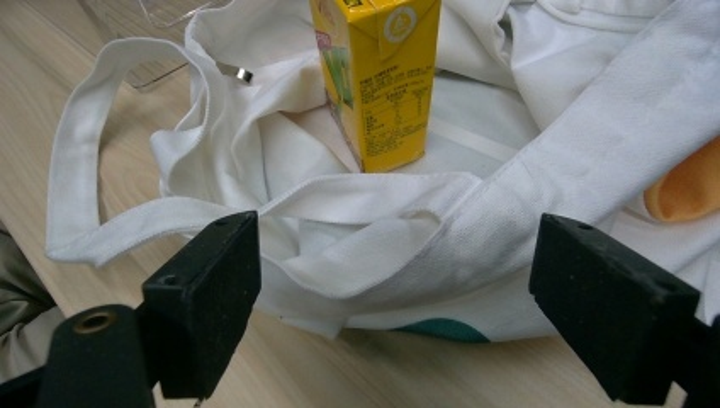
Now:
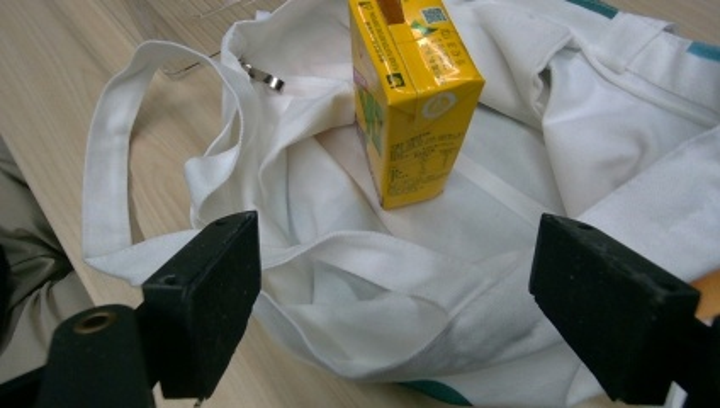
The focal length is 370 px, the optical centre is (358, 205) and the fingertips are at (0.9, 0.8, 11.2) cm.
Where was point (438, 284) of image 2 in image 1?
[427, 197]
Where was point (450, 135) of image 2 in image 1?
[419, 69]
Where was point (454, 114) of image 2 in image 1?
[418, 40]
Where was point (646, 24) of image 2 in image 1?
out of view
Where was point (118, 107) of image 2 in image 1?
[84, 117]
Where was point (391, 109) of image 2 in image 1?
[352, 29]
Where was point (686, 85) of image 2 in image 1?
[642, 5]
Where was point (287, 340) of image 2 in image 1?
[274, 290]
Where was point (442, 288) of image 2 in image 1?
[431, 197]
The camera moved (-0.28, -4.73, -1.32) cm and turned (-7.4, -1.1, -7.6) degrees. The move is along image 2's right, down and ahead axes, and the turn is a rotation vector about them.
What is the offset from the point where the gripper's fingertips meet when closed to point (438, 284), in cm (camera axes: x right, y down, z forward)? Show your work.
Same point in image 1: (427, 197)
Lens distortion: small
With the camera's turn undone = (427, 197) rotated by (7.4, 1.1, 7.6) degrees = (439, 159)
Shift in y = 159 - 284 = -125 px
Pixels from centre = 159 - 205 = -46 px
Depth = (focal length * move down - pixels from centre * move ahead) / shift = (370 * (-4.73) - (-46) * (-1.32)) / (-125) = (-1750.1 - 60.72) / (-125) = -1810.82 / (-125) = 14.5 cm
Right of the camera = (x - centre x) * depth / focal length = (438 - 358) * 14.5 / 370 = 3.1 cm
Down from the camera = (y - centre y) * depth / focal length = (284 - 205) * 14.5 / 370 = 3.1 cm
From the fingertips = (right, down, depth) - fingertips = (3.1, 3.1, 14.5) - (0.9, 0.8, 11.2) = (2.2, 2.3, 3.3) cm
Between the fingers? no
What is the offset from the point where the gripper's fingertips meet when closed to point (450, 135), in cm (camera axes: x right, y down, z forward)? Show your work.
Same point in image 1: (419, 69)
Lens distortion: small
With the camera's turn undone = (419, 69) rotated by (7.4, 1.1, 7.6) degrees = (452, 22)
Shift in y = 22 - 135 = -113 px
Pixels from centre = 22 - 205 = -183 px
Depth = (focal length * move down - pixels from centre * move ahead) / shift = (370 * (-4.73) - (-183) * (-1.32)) / (-113) = (-1750.1 - 241.56) / (-113) = -1991.66 / (-113) = 17.6 cm
Right of the camera = (x - centre x) * depth / focal length = (450 - 358) * 17.6 / 370 = 4.4 cm
Down from the camera = (y - centre y) * depth / focal length = (135 - 205) * 17.6 / 370 = -3.3 cm
From the fingertips = (right, down, depth) - fingertips = (4.4, -3.3, 17.6) - (0.9, 0.8, 11.2) = (3.5, -4.1, 6.4) cm
Between the fingers? no
